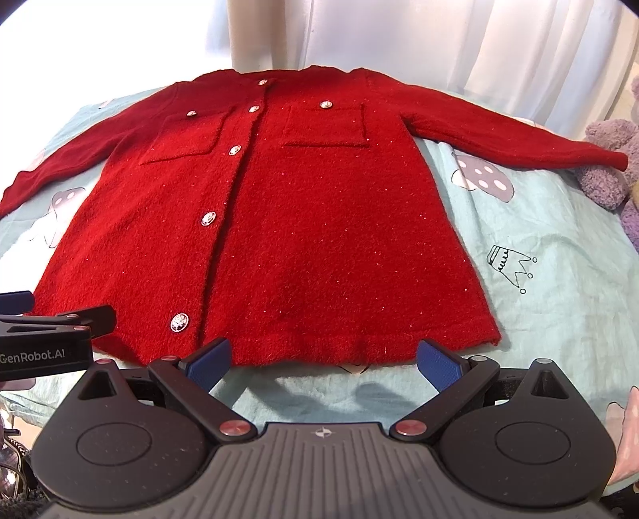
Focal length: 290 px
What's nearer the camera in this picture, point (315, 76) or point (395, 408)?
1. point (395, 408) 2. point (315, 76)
1
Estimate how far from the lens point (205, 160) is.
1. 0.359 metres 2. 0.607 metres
1
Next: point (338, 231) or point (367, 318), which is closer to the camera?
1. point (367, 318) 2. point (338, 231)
1
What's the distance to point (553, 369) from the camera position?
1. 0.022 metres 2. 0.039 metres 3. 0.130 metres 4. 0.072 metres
4
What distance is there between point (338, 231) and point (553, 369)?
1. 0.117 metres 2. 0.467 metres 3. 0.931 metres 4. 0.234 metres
4
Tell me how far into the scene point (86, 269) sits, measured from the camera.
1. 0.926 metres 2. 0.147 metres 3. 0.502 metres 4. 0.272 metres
4
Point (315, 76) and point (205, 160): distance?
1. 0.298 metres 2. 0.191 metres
1
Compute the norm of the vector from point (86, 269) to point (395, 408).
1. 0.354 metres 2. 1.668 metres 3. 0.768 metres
1
